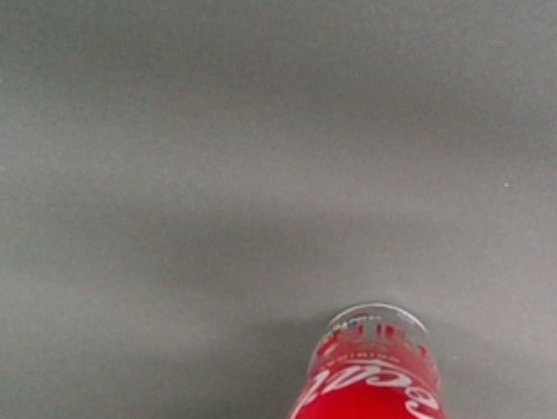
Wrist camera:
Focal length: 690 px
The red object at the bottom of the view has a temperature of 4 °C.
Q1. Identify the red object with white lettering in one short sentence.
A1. It is a Coca-Cola can.

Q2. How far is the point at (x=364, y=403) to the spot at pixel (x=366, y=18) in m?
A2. 0.161 meters

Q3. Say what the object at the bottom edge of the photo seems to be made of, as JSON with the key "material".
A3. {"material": "metal"}

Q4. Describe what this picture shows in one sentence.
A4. A red Coca-Cola can with white lettering is partly visible at the bottom edge, against a plain grey surface.

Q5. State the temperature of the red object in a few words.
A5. 4 °C

